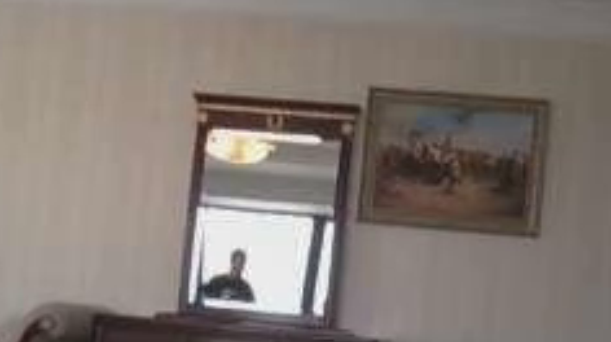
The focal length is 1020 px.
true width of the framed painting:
79 centimeters
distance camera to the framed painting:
453 centimeters
